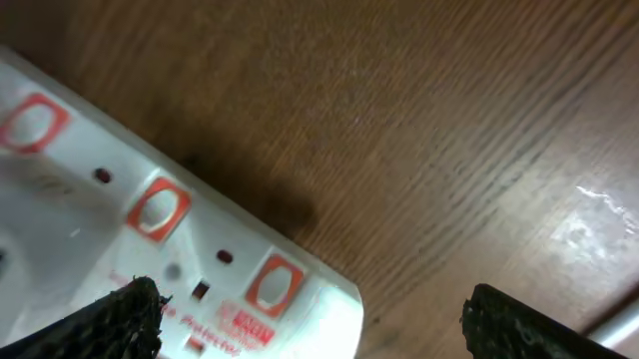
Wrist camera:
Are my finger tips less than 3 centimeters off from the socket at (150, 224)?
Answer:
Nope
